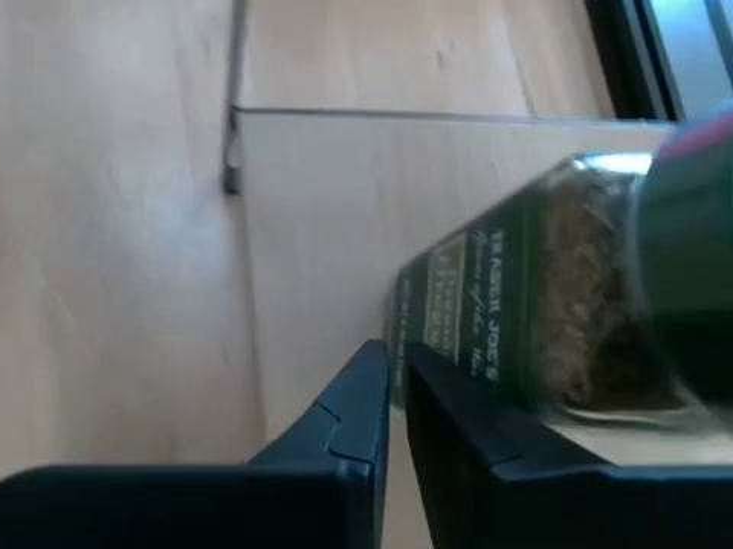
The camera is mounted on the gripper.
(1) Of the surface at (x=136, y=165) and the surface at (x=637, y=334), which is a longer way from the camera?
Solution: the surface at (x=136, y=165)
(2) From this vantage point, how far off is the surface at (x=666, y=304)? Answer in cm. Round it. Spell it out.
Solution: seven centimetres
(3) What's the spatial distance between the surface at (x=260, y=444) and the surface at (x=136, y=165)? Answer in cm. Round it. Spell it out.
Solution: eleven centimetres
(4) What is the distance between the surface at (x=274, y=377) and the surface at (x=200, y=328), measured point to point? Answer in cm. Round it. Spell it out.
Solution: five centimetres
